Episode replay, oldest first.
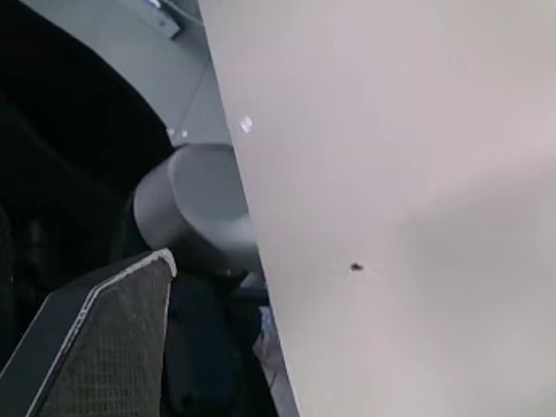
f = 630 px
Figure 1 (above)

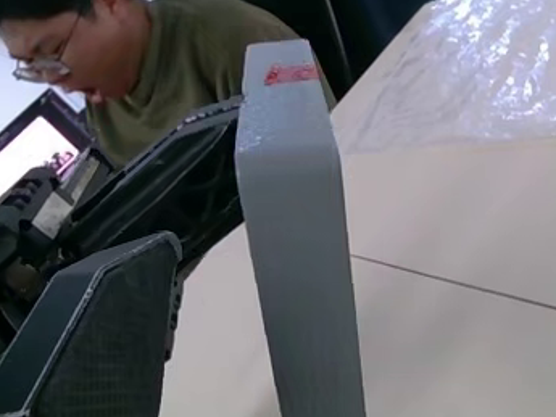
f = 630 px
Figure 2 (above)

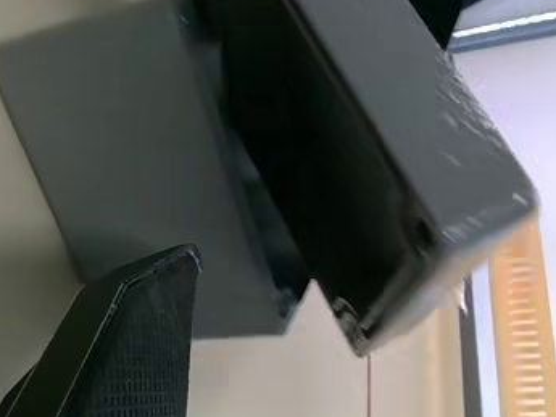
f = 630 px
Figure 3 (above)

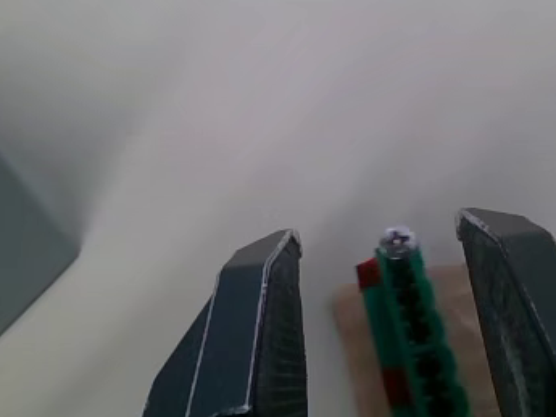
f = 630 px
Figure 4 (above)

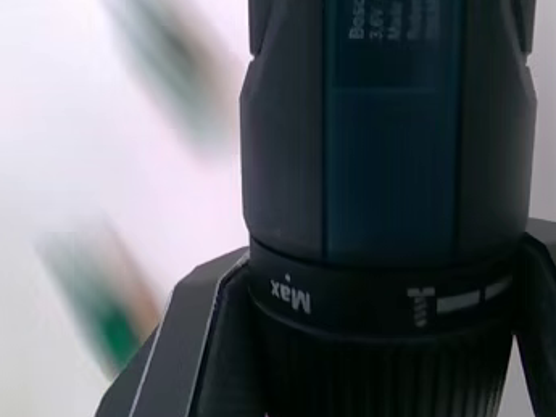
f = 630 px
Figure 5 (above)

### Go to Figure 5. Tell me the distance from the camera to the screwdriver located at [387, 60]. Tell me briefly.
Estimated at 64 mm.

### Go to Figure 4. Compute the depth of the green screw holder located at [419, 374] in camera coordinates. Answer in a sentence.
I'd say 103 mm.

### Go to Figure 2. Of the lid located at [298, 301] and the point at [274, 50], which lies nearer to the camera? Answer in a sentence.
The closer one is the lid located at [298, 301].

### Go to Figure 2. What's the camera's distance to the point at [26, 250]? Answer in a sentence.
It's 161 mm away.

